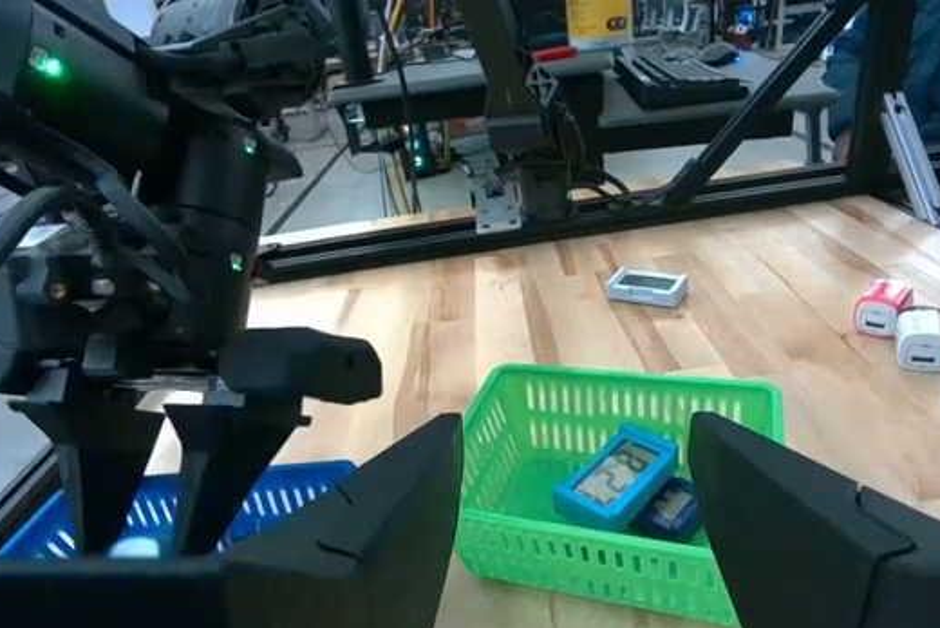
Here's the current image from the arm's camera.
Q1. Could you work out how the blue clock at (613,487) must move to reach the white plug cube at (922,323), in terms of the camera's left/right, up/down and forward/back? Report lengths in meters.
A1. 0.210 m to the right, then 0.079 m up, then 0.091 m forward

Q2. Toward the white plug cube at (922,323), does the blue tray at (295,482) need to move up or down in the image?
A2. up

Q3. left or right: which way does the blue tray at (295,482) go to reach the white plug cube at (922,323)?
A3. right

